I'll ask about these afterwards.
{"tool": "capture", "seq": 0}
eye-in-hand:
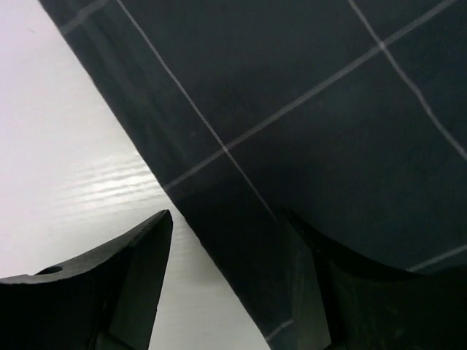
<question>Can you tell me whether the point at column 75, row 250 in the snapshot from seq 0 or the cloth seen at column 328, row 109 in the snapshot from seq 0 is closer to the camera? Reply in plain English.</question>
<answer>That's the cloth seen at column 328, row 109 in the snapshot from seq 0.</answer>
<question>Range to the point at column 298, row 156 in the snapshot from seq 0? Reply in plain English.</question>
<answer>Maybe 144 millimeters.</answer>
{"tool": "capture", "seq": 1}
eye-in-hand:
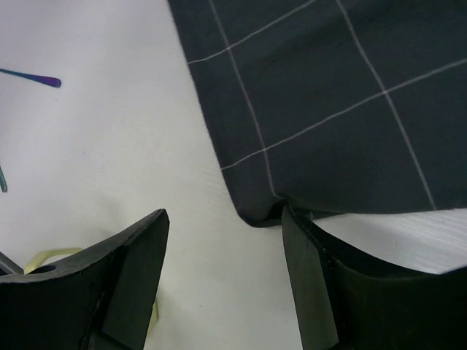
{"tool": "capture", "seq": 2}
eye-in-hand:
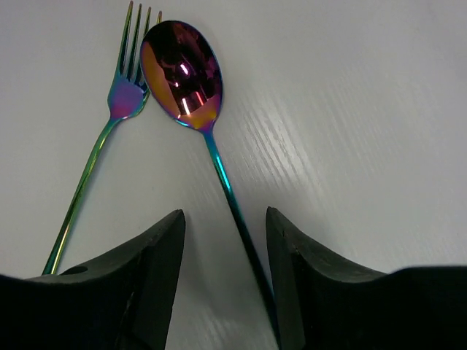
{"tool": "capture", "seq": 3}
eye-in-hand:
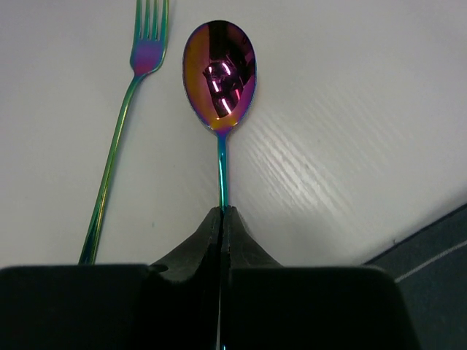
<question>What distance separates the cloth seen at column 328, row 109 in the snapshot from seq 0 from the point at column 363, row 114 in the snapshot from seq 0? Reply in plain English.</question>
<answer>Best guess: 16 millimeters.</answer>
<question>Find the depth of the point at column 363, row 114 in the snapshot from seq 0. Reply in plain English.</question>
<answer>Roughly 136 millimeters.</answer>
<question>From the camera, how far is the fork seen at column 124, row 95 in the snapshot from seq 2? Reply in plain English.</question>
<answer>Approximately 160 millimeters.</answer>
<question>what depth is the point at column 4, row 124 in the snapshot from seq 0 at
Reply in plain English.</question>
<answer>Close to 165 millimeters.</answer>
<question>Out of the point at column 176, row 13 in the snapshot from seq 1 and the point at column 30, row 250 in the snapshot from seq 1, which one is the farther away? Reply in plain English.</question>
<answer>The point at column 30, row 250 in the snapshot from seq 1 is deeper.</answer>
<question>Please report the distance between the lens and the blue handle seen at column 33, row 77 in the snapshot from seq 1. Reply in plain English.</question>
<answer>Close to 363 millimeters.</answer>
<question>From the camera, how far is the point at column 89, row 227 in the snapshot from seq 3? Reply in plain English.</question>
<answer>It's roughly 164 millimeters from the lens.</answer>
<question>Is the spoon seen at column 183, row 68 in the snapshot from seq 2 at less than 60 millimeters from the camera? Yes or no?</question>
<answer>no</answer>
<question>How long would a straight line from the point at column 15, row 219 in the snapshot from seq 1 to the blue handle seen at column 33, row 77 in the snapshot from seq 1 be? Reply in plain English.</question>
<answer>Straight line: 195 millimeters.</answer>
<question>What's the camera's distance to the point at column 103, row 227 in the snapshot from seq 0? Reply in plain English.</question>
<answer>The point at column 103, row 227 in the snapshot from seq 0 sits about 167 millimeters away.</answer>
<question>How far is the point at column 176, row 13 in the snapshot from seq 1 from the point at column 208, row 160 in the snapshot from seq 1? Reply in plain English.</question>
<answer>I get 136 millimeters.</answer>
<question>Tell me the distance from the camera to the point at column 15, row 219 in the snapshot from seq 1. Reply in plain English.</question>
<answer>Somewhere near 397 millimeters.</answer>
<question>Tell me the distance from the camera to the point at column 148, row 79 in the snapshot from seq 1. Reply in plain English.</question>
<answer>The point at column 148, row 79 in the snapshot from seq 1 sits about 275 millimeters away.</answer>
